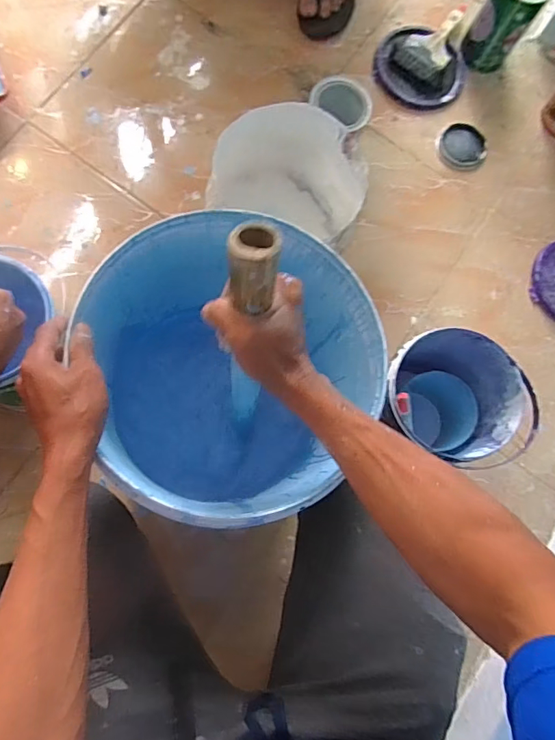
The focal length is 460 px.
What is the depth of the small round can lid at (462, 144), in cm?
90.5
